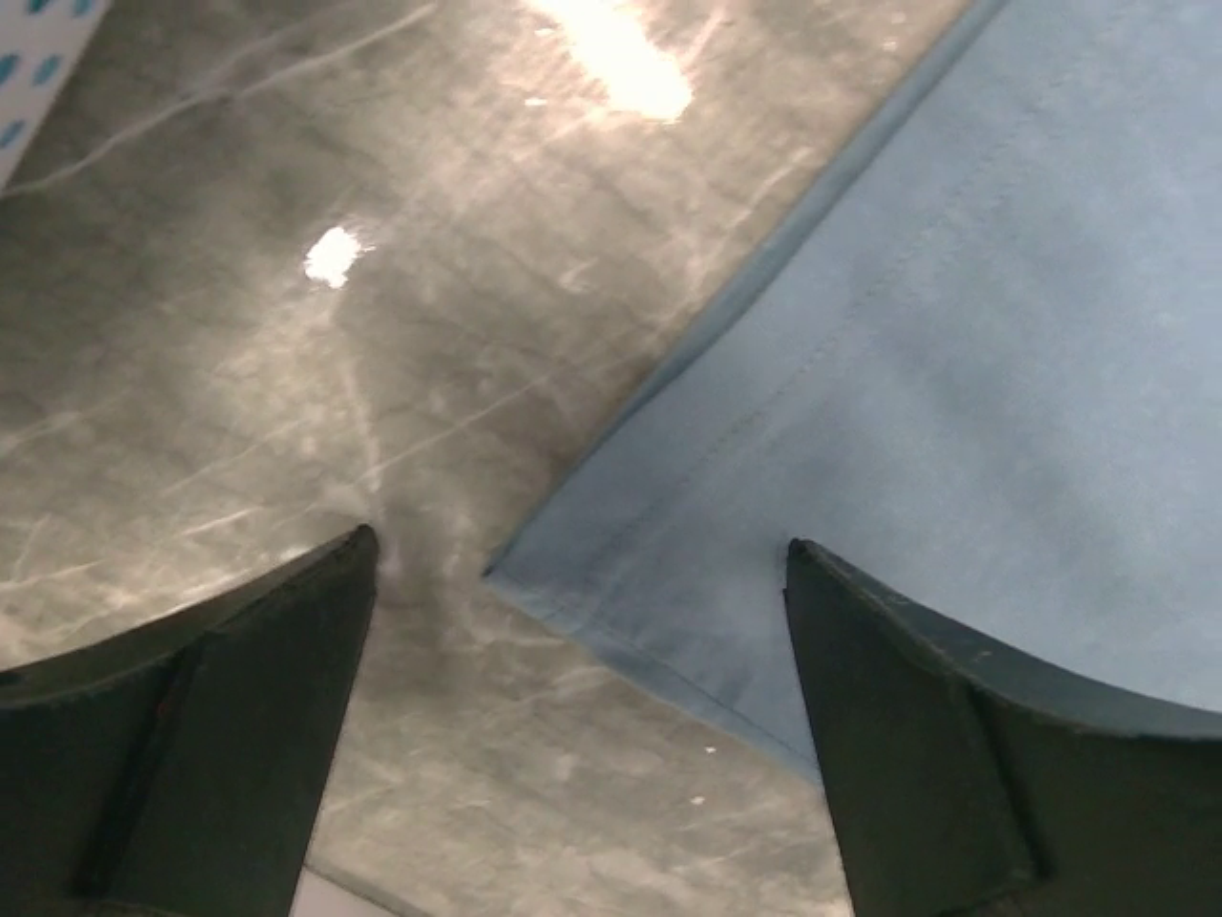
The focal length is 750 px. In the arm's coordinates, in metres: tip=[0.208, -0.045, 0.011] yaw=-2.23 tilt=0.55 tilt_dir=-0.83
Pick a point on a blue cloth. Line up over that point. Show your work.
Blue cloth: at (957, 381)
Where the gripper would land: (577, 542)
Gap right in the image ≈ 0.075 m
Gap up in the image ≈ 0.033 m
Image right, in the arm's axes = (cos(yaw), sin(yaw)) = (cos(-2.23), sin(-2.23)) = (-0.612, -0.790)
Image up, in the arm's axes = (-sin(yaw), cos(yaw)) = (0.790, -0.612)
Move = gap right × image right + gap up × image up = 0.075 × (-0.612, -0.790) + 0.033 × (0.790, -0.612) = (-0.020, -0.079) m
New position = tip + move = (0.208, -0.045) + (-0.020, -0.079) = (0.188, -0.124) m
Length of the move = √((-0.020)² + (-0.079)²) = 0.081 m
Lined up to begin with (within 0.02 m)? 0.081 ≥ 0.02, so no
